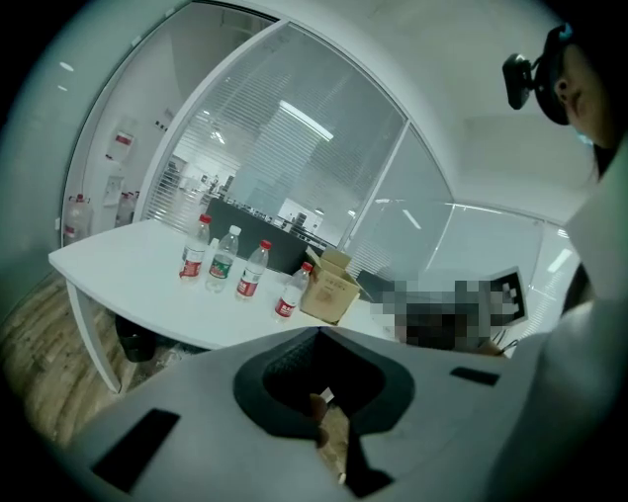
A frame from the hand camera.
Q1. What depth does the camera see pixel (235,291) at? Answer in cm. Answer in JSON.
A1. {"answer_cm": 47.0}

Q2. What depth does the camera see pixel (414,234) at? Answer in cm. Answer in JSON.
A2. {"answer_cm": 134.1}

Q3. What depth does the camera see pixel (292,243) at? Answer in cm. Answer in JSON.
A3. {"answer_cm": 88.6}

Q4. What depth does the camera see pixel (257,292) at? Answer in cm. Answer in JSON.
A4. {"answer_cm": 57.8}

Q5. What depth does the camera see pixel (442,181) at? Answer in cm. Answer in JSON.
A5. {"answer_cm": 131.9}

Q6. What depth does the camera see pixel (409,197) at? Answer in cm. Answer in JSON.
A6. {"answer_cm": 118.0}

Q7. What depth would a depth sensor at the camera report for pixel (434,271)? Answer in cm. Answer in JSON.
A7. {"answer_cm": 150.5}

